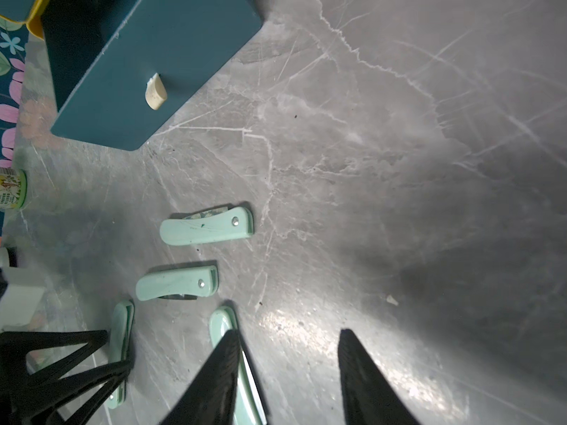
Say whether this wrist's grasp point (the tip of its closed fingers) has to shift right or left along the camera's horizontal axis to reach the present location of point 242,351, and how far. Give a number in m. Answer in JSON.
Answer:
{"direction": "left", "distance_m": 0.029}

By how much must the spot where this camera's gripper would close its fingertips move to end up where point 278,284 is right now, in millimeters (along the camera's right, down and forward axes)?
(-2, -2, 70)

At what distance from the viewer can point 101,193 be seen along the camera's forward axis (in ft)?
0.92

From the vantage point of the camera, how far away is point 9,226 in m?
0.42

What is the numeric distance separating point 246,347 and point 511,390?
0.479 feet

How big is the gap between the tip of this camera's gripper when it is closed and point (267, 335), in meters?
0.08

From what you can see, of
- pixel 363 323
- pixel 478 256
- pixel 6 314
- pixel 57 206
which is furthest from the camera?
pixel 57 206

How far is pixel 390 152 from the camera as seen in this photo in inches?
5.42

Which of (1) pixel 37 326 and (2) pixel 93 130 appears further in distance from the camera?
(1) pixel 37 326

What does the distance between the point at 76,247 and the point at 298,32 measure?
34.8cm

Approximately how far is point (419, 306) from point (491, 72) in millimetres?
117

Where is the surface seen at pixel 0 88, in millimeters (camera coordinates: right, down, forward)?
(-550, -225, 451)

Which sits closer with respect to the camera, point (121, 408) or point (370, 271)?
point (370, 271)

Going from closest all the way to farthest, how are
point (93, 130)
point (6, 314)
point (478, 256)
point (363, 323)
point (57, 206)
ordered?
point (478, 256) → point (363, 323) → point (6, 314) → point (93, 130) → point (57, 206)

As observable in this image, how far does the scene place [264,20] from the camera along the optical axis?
0.18m

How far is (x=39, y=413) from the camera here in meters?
0.17

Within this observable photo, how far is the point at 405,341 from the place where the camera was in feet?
0.43

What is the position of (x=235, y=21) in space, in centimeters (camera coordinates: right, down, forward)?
(-3.5, -13.1, 17.2)

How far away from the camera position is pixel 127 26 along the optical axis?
147mm

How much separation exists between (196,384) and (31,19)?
1.040 feet

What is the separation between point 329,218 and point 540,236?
0.316ft

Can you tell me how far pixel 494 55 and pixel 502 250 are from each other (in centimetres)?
8.9

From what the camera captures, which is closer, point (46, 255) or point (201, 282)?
point (201, 282)

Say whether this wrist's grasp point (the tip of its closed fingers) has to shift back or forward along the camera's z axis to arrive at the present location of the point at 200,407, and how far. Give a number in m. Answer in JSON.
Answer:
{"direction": "back", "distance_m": 0.036}

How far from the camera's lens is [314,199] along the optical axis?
15.7 cm

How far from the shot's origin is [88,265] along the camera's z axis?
288mm

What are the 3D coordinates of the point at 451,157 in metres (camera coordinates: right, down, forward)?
(0.087, -0.027, 0.124)
